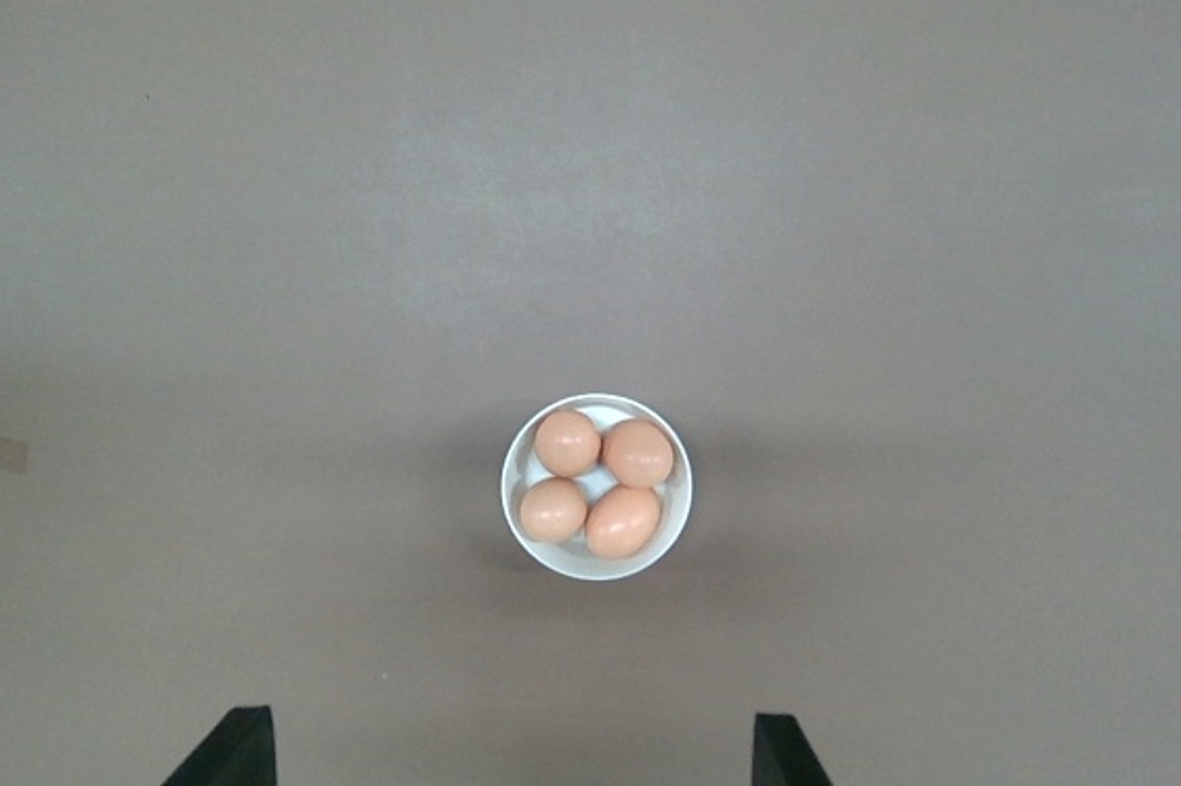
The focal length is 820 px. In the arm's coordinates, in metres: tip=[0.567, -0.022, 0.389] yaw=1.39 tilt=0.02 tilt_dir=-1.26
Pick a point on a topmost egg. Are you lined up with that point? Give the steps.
Topmost egg: at (566, 442)
Where the gripper would land: (562, 461)
Gap right in the image ≈ 0.003 m
Gap up in the image ≈ 0.012 m
Image right, in the arm's axes = (cos(yaw), sin(yaw)) = (cos(1.39), sin(1.39)) = (0.180, 0.984)
Image up, in the arm's axes = (-sin(yaw), cos(yaw)) = (-0.984, 0.180)
Move = gap right × image right + gap up × image up = 0.003 × (0.180, 0.984) + 0.012 × (-0.984, 0.180) = (-0.011, 0.005) m
New position = tip + move = (0.567, -0.022) + (-0.011, 0.005) = (0.556, -0.017) m
Length of the move = √((-0.011)² + 0.005²) = 0.012 m
Lined up (within 0.02 m)? 0.012 < 0.02, so yes
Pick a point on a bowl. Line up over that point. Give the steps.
Bowl: at (566, 557)
Where the gripper would land: (562, 461)
Gap right in the image ≈ 0.002 m
Gap up in the image ≈ -0.067 m
Image right, in the arm's axes = (cos(yaw), sin(yaw)) = (cos(1.39), sin(1.39)) = (0.180, 0.984)
Image up, in the arm's axes = (-sin(yaw), cos(yaw)) = (-0.984, 0.180)
Move = gap right × image right + gap up × image up = 0.002 × (0.180, 0.984) + (-0.067) × (-0.984, 0.180) = (0.066, -0.010) m
New position = tip + move = (0.567, -0.022) + (0.066, -0.010) = (0.633, -0.032) m
Length of the move = √(0.066² + (-0.010)²) = 0.067 m
Lined up before the move (within 0.02 m)? 0.067 ≥ 0.02, so no
